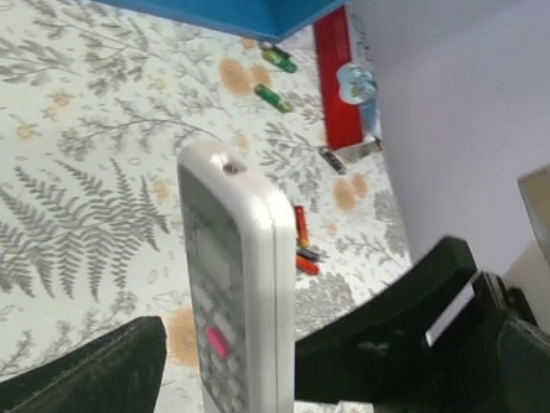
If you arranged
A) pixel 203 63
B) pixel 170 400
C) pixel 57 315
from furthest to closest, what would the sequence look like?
pixel 203 63, pixel 170 400, pixel 57 315

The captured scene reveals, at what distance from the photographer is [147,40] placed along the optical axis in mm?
514

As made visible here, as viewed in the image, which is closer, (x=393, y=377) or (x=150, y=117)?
(x=393, y=377)

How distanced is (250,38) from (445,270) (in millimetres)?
451

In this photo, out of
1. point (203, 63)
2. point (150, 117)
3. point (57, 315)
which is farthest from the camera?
point (203, 63)

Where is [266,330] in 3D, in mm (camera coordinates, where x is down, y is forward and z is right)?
(37, 168, -2)

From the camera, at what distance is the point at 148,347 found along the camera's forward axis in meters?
0.14

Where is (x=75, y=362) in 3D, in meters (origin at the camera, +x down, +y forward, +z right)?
(0.030, 0.111, -0.038)

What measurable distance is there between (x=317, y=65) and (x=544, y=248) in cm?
55.9

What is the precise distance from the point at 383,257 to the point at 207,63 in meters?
0.30

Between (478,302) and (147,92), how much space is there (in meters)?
0.36

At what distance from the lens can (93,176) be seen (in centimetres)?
43.6

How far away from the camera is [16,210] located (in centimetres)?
38.8

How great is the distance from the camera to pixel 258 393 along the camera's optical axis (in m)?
0.18

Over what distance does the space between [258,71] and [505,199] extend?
0.34 m

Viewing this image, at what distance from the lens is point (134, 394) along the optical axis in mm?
130

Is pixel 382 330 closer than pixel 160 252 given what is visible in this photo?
Yes

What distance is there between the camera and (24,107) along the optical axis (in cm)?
41.4

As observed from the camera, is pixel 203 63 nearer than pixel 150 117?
No

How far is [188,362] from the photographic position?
0.45 m

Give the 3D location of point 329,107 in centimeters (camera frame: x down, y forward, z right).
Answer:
(-11.4, 68.0, 6.4)

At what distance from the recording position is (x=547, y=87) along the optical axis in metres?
0.66
